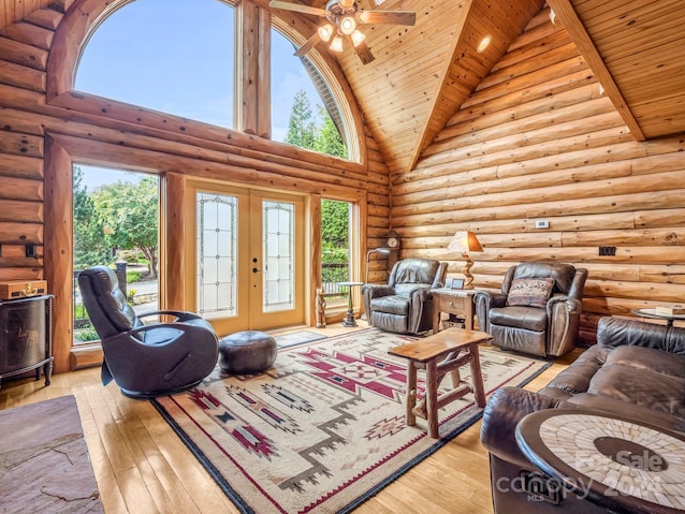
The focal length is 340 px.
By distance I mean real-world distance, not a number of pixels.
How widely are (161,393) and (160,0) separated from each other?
14.5ft

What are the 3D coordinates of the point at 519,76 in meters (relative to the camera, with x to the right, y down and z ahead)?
(2.53, -2.58, 4.85)

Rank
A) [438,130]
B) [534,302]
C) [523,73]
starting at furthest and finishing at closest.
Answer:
[438,130]
[523,73]
[534,302]

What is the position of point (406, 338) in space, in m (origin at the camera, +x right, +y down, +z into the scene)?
(0.85, 1.09, 4.53)

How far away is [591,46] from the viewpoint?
2629 millimetres

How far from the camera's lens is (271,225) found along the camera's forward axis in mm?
5097

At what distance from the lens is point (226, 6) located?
179 inches

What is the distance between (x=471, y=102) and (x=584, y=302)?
133 inches

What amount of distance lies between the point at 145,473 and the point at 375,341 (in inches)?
117

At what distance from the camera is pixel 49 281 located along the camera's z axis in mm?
3193

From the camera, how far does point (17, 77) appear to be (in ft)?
10.0

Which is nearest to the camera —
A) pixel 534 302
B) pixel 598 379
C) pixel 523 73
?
pixel 598 379

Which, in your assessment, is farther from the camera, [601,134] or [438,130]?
[438,130]

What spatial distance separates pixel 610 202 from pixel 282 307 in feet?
14.8

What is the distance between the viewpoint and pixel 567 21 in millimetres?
2449

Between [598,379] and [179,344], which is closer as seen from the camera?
[598,379]

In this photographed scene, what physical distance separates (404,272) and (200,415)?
12.1 feet

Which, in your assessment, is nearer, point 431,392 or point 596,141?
point 431,392

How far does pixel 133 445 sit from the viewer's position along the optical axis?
202 cm

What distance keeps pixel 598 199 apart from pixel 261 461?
4618 mm

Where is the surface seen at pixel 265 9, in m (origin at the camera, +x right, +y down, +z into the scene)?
(-1.07, -3.46, 4.72)

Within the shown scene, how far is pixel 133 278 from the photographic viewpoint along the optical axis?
4649mm

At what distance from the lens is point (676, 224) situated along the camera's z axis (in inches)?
143
